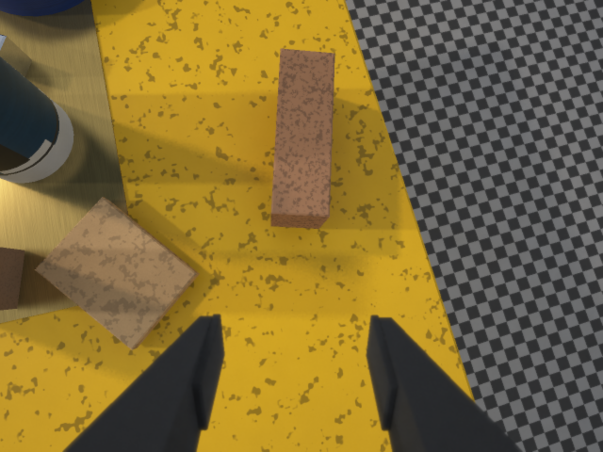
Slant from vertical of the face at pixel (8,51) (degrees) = 0
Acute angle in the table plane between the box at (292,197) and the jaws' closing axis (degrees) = 88
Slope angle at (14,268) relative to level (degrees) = 90
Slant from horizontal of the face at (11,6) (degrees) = 90
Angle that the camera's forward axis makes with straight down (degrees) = 10
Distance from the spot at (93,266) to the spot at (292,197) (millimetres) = 111
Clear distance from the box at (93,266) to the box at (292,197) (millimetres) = 47
